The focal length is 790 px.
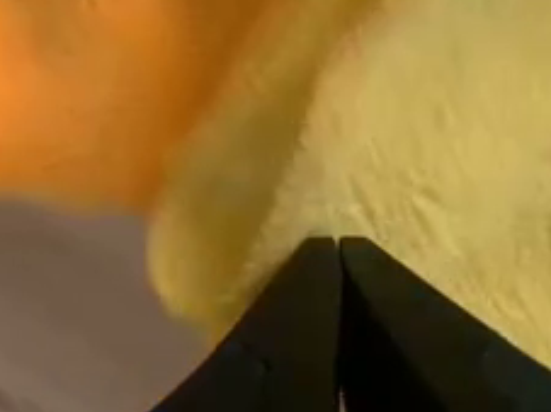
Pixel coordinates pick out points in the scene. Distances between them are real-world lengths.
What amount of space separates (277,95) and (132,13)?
0.030 meters

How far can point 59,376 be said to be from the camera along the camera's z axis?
19.4 cm

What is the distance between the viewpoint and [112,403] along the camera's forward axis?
0.195 metres

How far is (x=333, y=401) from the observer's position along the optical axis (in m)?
0.066

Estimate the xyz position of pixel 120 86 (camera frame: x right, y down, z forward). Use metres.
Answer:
(-0.027, -0.021, 0.136)

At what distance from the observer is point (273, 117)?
0.129 m

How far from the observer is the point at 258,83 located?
130 millimetres

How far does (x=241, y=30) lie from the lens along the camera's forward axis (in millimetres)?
134

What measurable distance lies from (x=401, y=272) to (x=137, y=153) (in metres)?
0.062

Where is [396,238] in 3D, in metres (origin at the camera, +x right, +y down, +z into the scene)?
(0.021, 0.005, 0.138)

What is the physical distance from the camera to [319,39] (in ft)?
0.418

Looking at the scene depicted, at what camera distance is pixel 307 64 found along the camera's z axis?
0.128 metres

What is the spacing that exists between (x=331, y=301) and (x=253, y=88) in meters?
0.056

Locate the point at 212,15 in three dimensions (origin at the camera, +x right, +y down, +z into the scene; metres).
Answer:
(-0.011, -0.033, 0.134)

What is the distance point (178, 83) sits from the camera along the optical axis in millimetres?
136

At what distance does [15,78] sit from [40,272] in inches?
2.54
